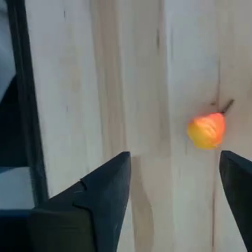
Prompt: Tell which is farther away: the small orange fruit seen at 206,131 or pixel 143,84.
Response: pixel 143,84

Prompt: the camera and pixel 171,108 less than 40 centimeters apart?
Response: yes

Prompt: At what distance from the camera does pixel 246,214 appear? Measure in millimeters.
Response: 79 millimeters

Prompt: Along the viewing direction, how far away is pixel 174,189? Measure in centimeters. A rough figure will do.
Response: 22 centimeters

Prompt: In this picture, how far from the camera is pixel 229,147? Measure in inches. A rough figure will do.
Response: 8 inches

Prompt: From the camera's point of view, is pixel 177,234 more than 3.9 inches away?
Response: yes

